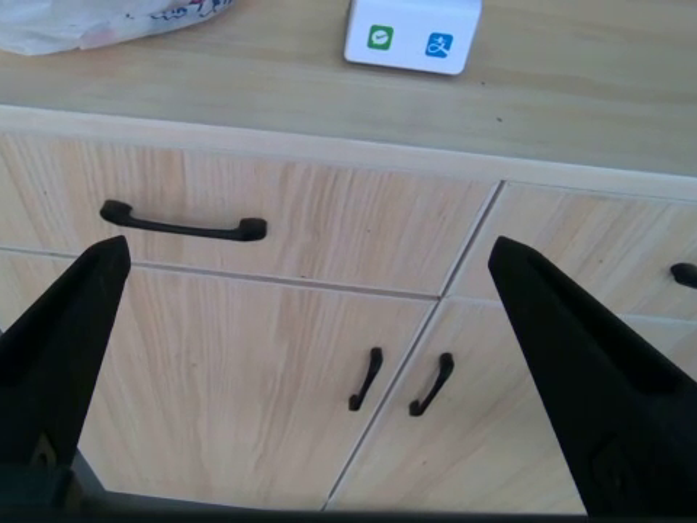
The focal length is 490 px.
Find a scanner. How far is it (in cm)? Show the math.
Location: (413, 34)
Endpoints: (346, 37), (474, 37)
Apparent size = 474 − 346 = 128 px
True size ≈ 9.4 cm
Distance = focal length × true size / apparent size = 490 × 9.4 / 128 = 36.0 cm
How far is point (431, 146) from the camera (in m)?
0.32
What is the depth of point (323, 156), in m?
0.32
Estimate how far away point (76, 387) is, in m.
0.10
